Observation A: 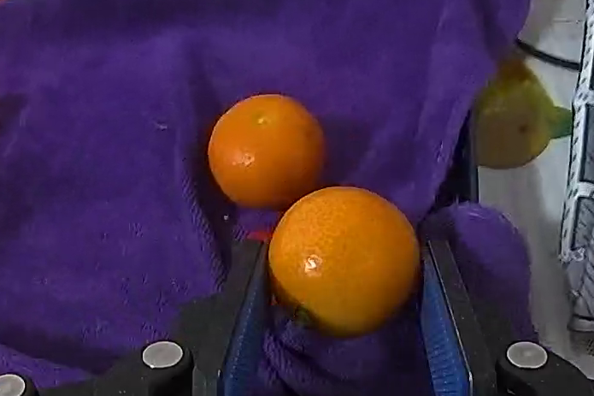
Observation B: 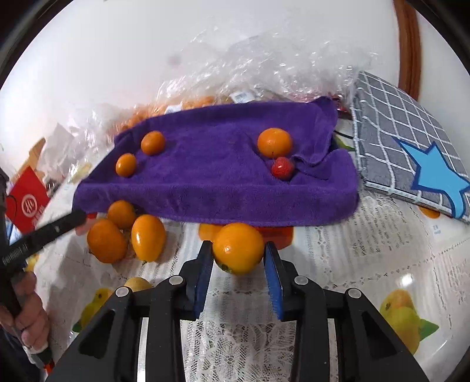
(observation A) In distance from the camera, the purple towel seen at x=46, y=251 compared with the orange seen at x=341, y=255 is farther.
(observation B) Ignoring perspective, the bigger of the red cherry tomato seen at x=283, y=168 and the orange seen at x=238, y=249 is the orange.
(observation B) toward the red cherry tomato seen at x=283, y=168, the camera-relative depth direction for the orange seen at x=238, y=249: farther
